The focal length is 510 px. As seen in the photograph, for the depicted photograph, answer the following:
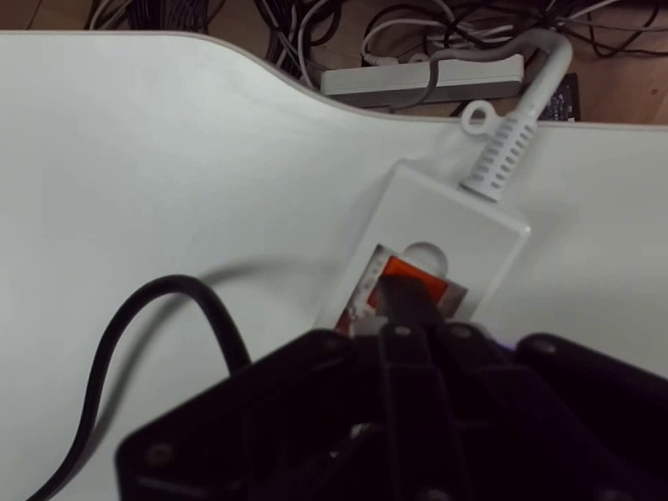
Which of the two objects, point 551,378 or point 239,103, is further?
point 239,103

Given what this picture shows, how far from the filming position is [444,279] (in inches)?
7.01

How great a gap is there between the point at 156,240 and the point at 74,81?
0.079m

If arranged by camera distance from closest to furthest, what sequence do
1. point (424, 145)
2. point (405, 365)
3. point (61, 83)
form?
point (405, 365) → point (424, 145) → point (61, 83)

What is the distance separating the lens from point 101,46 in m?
0.217

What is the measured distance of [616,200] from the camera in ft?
0.640

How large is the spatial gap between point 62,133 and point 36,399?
0.147m

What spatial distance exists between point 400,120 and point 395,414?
138 mm

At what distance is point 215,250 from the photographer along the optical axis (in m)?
0.231

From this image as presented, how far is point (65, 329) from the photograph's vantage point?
0.258 meters

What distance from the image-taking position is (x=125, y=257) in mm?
241

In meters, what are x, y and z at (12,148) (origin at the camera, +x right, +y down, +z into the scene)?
(-0.153, -0.049, 0.238)

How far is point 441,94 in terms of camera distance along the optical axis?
87.0 centimetres

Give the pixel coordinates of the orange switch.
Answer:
(423,275)

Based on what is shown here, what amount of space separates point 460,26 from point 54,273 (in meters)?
0.775

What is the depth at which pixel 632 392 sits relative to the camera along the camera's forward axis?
107mm

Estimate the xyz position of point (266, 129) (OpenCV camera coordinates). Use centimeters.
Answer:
(-2.8, -5.0, 21.2)

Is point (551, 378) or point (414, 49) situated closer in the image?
point (551, 378)
